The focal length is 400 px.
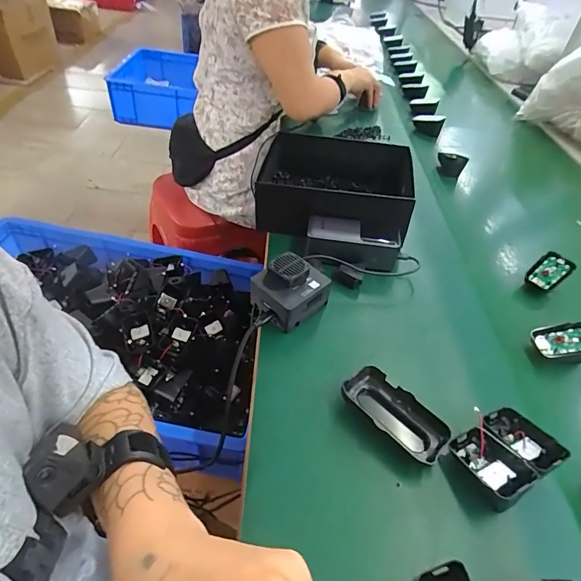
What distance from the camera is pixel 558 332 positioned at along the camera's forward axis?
0.50 m

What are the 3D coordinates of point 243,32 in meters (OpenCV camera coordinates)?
(-0.089, -0.488, 0.764)

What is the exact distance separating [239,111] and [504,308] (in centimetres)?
67.5

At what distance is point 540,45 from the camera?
139.3 centimetres

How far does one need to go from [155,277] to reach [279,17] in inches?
20.84

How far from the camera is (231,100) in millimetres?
890

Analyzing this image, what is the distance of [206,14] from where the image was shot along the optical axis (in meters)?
0.84

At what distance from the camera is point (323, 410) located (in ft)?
1.45

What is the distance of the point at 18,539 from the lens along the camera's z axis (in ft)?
0.68

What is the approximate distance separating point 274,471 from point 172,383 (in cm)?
28.5

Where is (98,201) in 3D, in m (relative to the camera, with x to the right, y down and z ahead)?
(-0.935, -0.436, 1.968)

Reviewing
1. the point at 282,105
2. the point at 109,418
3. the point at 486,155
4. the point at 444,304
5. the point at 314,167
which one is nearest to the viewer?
the point at 109,418

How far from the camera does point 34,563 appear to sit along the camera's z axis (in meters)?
0.22

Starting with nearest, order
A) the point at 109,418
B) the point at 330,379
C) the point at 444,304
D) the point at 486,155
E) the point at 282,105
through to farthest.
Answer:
the point at 109,418 < the point at 330,379 < the point at 444,304 < the point at 282,105 < the point at 486,155

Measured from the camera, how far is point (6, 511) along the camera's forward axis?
201 mm

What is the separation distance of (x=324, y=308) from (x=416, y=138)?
645mm

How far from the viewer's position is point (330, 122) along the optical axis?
1018 millimetres

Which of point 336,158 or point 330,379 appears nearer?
point 330,379

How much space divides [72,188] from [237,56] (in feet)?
5.05

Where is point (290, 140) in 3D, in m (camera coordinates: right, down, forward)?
(0.000, -0.264, 0.713)

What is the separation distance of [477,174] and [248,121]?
62.3 centimetres

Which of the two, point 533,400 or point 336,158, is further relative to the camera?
point 336,158

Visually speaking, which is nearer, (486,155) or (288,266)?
(288,266)
